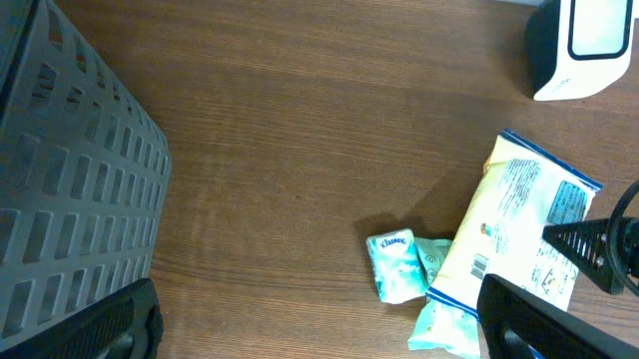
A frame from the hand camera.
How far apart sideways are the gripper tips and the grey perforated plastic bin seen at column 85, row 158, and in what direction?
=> 15.2 centimeters to the left
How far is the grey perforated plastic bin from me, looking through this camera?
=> 20.7 centimeters
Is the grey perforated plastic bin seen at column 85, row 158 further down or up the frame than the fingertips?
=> up
